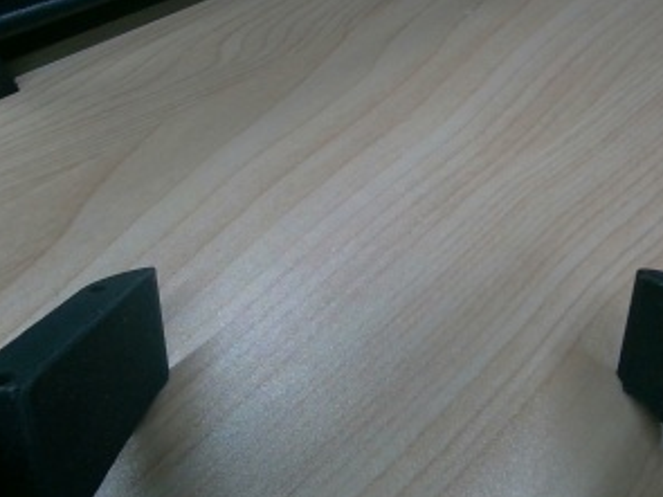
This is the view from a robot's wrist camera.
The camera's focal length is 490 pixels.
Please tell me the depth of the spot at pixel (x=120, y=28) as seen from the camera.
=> Approximately 17.5 centimeters.
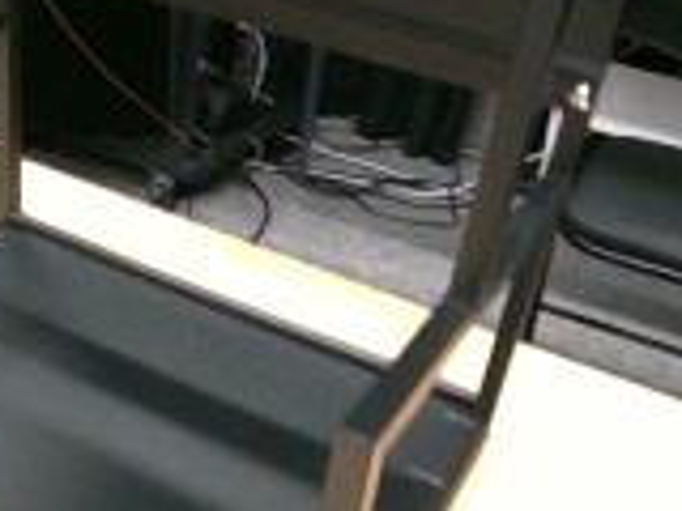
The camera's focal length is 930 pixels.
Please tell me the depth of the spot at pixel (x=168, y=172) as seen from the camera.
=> Approximately 178.8 centimeters.
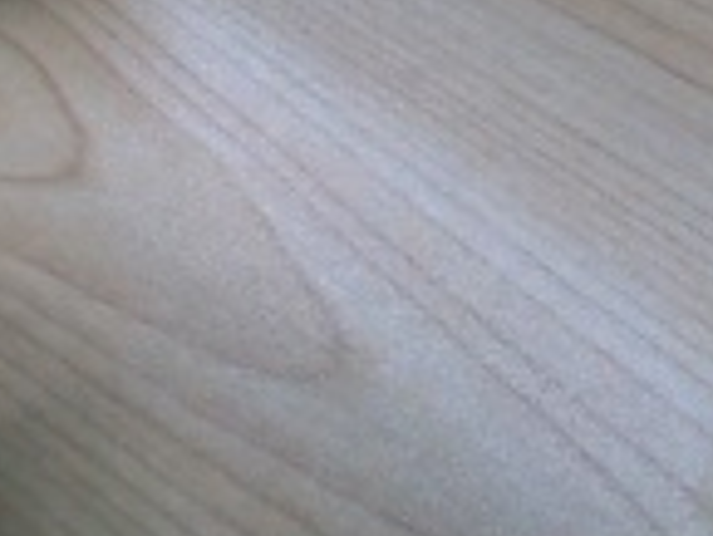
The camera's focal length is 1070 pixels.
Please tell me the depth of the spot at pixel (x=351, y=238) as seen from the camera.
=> Approximately 15.2 centimeters.
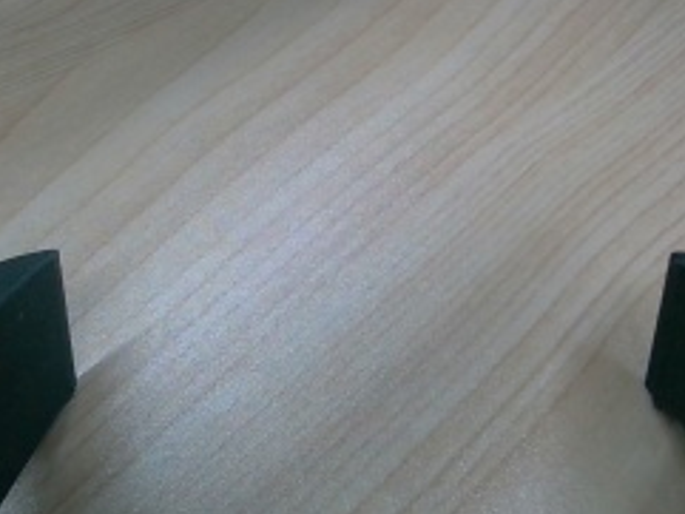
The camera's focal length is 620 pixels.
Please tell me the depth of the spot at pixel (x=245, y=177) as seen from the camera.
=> Approximately 12.0 centimeters.
